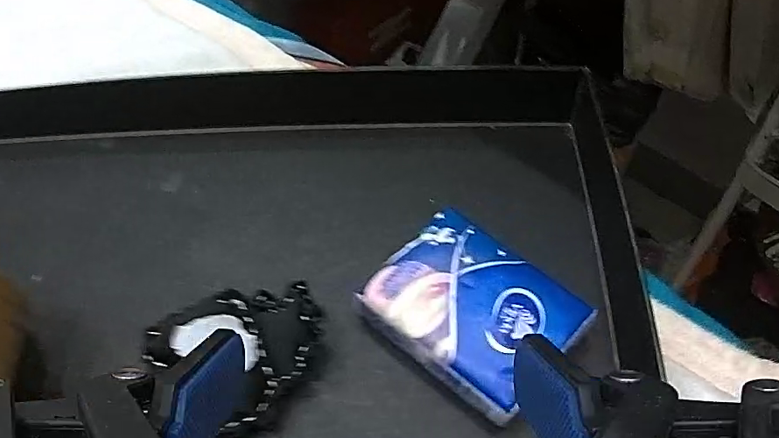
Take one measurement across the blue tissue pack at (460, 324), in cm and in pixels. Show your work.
Actual size ≈ 5.2 cm
Endpoints: (425, 368), (517, 256)
Apparent size = sqrt((517 - 425)^2 + (368 - 256)^2) = 145 px
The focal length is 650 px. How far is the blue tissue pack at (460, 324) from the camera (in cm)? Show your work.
Distance from the camera = focal length * actual size / apparent size = 650 * 5.2 / 145 = 23.3 cm
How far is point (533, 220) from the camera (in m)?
0.270
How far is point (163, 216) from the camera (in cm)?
27.9
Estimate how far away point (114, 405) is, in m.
0.083
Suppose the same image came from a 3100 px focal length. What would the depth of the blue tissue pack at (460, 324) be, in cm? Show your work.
Distance from the camera = focal length * actual size / apparent size = 3100 * 5.2 / 145 = 111.2 cm
